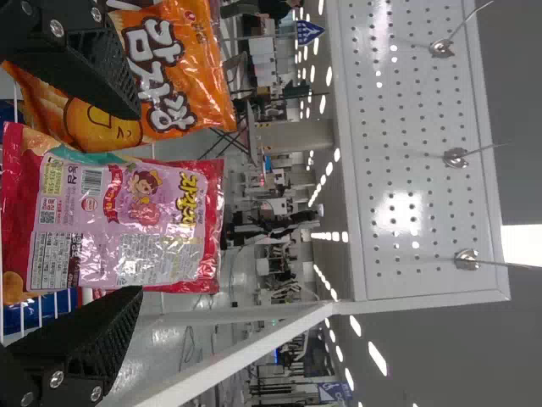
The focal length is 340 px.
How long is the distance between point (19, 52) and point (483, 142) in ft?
1.519

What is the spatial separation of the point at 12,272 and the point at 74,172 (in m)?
0.106

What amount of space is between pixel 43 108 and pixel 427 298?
0.481 metres

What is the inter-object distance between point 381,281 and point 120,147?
0.348 m

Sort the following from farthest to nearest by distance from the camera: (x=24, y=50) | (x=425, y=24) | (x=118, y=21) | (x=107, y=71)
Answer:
(x=425, y=24) → (x=118, y=21) → (x=107, y=71) → (x=24, y=50)

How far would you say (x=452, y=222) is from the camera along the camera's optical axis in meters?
0.407

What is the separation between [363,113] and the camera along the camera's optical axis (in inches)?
16.63

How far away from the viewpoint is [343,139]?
1.370ft

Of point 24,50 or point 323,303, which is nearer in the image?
point 24,50

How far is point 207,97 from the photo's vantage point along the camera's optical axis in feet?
1.330

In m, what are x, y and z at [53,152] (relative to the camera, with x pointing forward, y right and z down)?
(0.335, -0.224, -0.050)

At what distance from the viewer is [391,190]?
0.413m

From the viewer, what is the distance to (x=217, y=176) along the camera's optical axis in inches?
17.23

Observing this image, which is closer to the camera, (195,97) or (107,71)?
(107,71)

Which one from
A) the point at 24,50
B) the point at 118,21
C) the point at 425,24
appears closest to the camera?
the point at 24,50

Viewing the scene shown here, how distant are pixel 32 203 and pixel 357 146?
35.6 cm

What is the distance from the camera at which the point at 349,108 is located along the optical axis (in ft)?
1.388

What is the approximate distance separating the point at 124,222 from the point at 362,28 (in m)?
0.379

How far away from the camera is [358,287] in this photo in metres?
0.403

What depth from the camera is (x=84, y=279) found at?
32.8 centimetres

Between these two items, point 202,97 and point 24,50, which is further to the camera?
point 202,97

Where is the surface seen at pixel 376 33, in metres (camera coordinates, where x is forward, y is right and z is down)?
(0.432, 0.132, -0.220)

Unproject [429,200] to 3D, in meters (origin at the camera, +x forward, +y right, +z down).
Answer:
(0.410, 0.191, -0.001)
